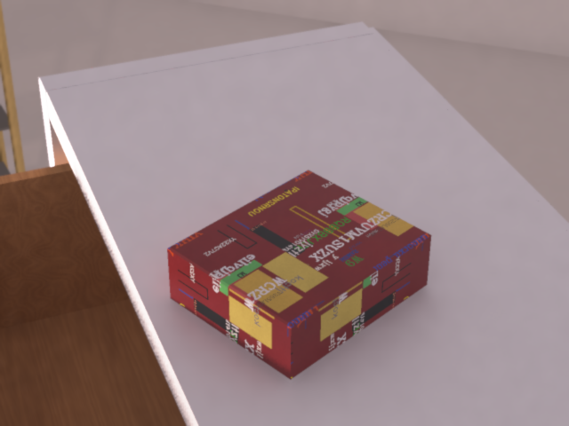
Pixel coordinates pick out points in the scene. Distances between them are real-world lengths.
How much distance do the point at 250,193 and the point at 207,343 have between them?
0.110 meters

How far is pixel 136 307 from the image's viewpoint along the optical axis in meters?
0.530

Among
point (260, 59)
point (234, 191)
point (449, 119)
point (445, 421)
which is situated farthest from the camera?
point (260, 59)

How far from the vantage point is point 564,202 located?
10.766 feet

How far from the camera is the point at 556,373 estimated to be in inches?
18.82

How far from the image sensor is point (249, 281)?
480mm

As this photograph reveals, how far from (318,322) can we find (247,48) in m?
0.275

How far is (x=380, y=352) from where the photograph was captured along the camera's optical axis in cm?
48.8

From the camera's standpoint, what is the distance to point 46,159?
3.455 metres

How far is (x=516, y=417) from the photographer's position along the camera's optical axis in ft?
1.501

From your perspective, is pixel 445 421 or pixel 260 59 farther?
pixel 260 59

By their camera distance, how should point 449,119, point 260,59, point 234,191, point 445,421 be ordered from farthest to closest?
1. point 260,59
2. point 449,119
3. point 234,191
4. point 445,421

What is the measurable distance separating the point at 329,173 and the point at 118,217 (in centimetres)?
10.7

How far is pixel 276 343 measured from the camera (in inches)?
18.50

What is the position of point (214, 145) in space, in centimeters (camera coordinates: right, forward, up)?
(-3.6, 61.8, 3.5)

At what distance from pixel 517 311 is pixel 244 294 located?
4.72 inches

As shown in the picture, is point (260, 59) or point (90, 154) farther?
point (260, 59)

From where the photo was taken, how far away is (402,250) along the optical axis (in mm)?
497

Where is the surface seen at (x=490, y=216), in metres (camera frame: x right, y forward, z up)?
(0.097, 0.566, -0.002)

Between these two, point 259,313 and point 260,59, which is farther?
point 260,59

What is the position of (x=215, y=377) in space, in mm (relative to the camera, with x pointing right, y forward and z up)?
(-27, 475, -65)

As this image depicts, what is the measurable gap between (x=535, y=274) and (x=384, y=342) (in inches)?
3.27

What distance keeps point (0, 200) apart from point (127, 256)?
159 mm
